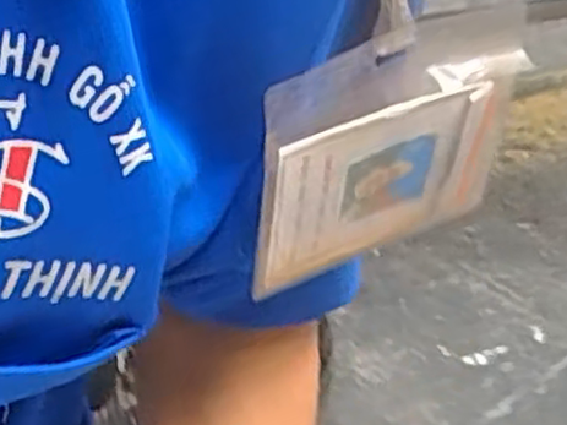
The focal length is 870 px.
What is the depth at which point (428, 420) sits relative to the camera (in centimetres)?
167.4

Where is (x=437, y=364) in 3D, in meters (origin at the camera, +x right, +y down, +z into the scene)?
(0.323, 0.319, 1.816)

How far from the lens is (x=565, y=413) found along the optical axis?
1.76m

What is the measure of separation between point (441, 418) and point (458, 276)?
0.47 metres

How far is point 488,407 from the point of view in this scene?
172.3 cm

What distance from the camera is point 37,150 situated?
0.643ft

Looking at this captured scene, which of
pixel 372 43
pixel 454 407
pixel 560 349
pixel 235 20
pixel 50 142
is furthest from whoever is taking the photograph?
pixel 560 349

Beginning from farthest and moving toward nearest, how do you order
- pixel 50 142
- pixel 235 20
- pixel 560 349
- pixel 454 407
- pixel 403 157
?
1. pixel 560 349
2. pixel 454 407
3. pixel 403 157
4. pixel 235 20
5. pixel 50 142

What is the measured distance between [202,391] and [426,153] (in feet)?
0.56

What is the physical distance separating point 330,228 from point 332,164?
0.03 metres

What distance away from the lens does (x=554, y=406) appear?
1771 millimetres

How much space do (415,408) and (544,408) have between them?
0.28 m

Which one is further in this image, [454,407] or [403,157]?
[454,407]

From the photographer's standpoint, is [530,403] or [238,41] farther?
[530,403]

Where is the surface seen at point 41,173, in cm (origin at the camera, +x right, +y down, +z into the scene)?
(-5.5, -0.9, 19.8)

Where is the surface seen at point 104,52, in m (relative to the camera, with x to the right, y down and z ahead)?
(-0.040, -0.035, 0.196)

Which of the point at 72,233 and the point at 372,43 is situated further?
the point at 372,43

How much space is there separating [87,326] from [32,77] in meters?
0.07

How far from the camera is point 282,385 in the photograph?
40.7 centimetres

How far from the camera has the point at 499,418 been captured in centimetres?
169.0

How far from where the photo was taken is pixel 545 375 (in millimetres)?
1827

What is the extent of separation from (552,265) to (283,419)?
1900 millimetres

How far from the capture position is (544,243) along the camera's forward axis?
2265mm
